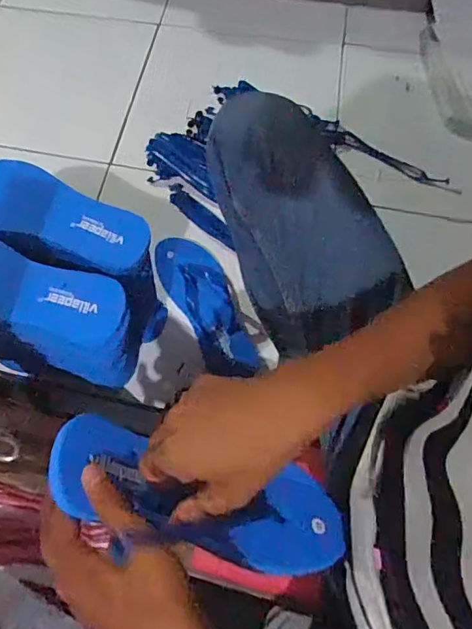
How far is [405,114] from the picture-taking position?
1.036 m

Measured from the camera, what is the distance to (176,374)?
0.718 meters

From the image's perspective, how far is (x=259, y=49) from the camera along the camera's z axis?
929mm

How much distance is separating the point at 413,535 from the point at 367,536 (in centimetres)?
8.2

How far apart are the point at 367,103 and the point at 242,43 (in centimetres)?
29.7

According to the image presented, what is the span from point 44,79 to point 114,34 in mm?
218

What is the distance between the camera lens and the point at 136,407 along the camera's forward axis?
0.697 m

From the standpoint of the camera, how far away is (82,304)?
0.476 meters

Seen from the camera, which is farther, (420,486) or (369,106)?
(369,106)

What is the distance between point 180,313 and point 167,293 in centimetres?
3.6

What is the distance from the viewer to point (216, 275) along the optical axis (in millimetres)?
747

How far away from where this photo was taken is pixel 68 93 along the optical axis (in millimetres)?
1113

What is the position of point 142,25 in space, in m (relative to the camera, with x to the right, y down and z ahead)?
(-0.212, -0.669, 0.977)

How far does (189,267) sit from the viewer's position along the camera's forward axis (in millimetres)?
744

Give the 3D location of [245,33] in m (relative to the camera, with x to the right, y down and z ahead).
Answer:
(0.018, -0.582, 0.906)

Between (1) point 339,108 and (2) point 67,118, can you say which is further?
(2) point 67,118

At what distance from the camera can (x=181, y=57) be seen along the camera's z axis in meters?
0.954

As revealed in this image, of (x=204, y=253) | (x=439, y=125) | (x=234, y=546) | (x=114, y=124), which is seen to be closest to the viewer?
(x=234, y=546)

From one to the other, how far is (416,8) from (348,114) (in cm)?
23.0

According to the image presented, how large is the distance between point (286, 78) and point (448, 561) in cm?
92.0

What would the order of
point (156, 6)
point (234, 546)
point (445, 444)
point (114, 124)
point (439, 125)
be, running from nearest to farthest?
1. point (445, 444)
2. point (234, 546)
3. point (156, 6)
4. point (439, 125)
5. point (114, 124)

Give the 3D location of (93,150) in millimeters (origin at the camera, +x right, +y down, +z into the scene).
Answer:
(-387, -458, 1202)

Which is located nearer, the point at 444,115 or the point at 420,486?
the point at 420,486
